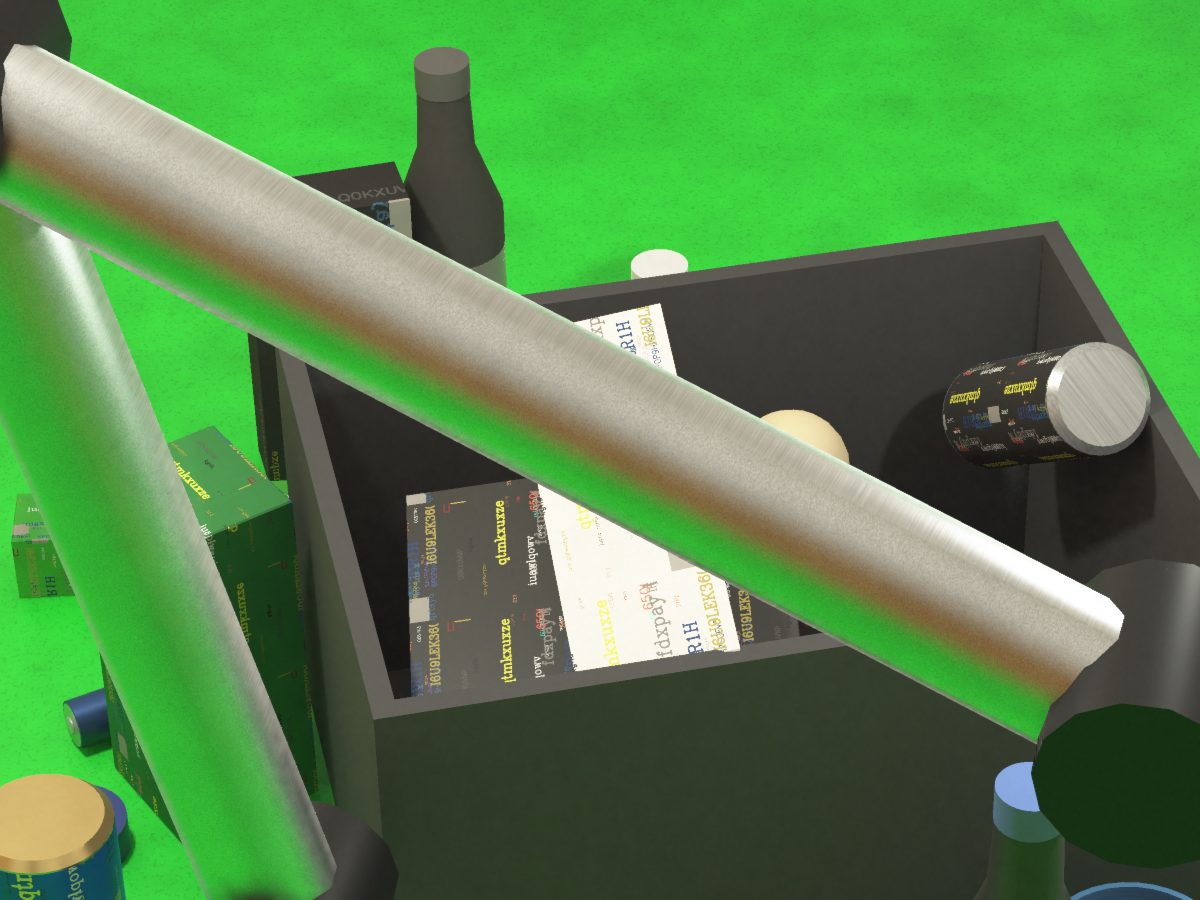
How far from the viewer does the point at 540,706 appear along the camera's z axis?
5.021 feet

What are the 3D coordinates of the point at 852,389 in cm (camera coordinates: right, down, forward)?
(12.9, -3.1, 183.6)

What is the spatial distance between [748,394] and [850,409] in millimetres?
57

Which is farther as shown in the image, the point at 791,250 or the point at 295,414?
the point at 791,250

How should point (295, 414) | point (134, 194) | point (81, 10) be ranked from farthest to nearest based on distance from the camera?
point (81, 10) > point (295, 414) > point (134, 194)

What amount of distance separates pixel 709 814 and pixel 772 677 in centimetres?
7.9

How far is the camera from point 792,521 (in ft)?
3.963

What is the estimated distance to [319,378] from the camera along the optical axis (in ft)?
5.779

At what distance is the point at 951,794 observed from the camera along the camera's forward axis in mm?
1613

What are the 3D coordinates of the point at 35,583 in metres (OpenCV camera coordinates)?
(-0.304, 0.072, 1.933)

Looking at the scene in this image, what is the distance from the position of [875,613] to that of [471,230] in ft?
2.619

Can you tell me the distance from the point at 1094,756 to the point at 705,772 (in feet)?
1.338

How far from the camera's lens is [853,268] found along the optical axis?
1792 millimetres

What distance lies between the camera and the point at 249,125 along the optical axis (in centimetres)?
233.1

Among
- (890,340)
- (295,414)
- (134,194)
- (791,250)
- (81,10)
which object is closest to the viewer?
(134,194)

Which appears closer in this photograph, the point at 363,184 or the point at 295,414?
the point at 295,414

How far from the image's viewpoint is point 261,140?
2.316m

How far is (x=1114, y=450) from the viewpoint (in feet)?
5.493

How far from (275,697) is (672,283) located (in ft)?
0.926

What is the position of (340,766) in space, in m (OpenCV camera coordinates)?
(-0.125, 0.152, 1.730)

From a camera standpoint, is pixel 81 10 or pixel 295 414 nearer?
pixel 295 414

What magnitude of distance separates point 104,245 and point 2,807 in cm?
44.6

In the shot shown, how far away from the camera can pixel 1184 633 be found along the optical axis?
3.927 feet
